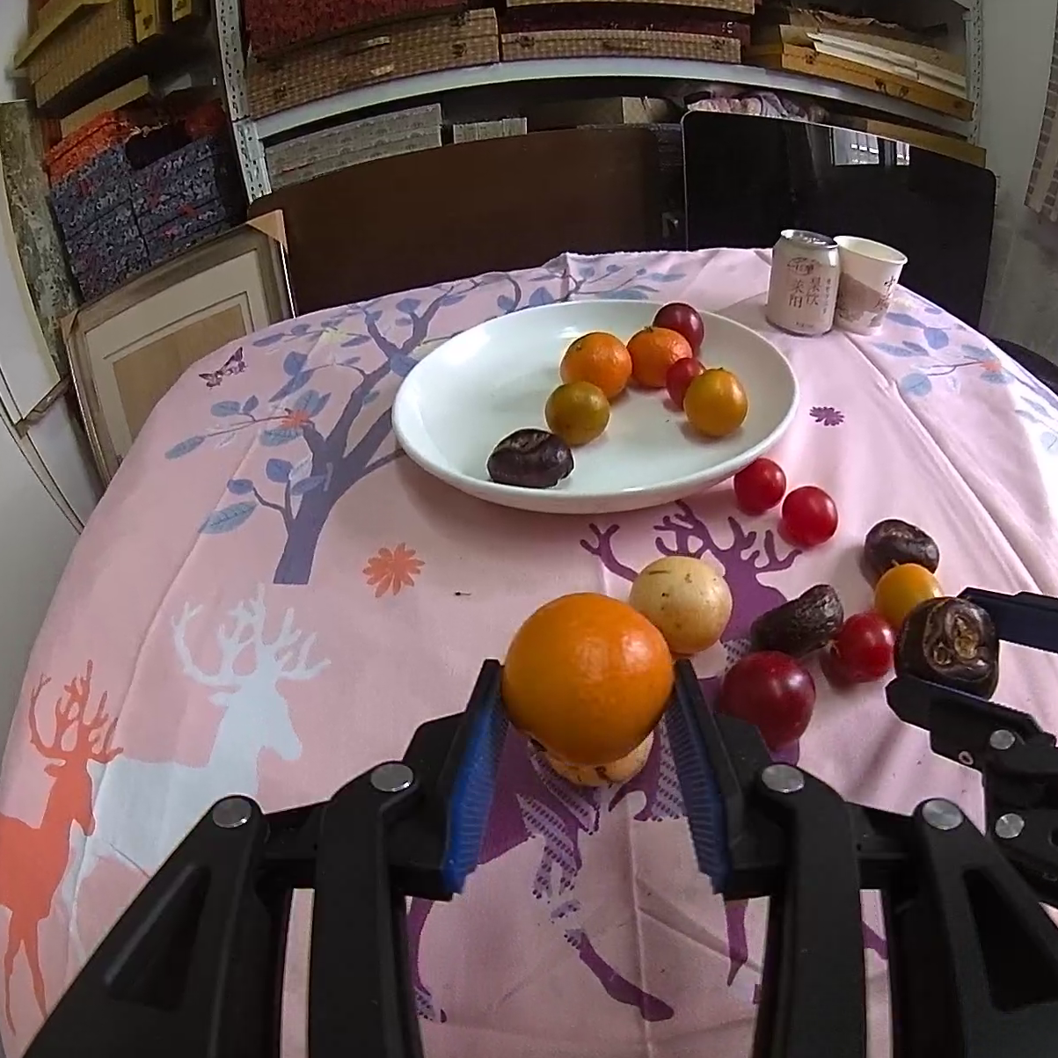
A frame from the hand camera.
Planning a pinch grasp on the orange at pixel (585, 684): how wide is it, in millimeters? Roughly 33 mm.
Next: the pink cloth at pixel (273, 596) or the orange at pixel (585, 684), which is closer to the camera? The orange.
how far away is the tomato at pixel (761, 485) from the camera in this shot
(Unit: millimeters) Roughly 272 mm.
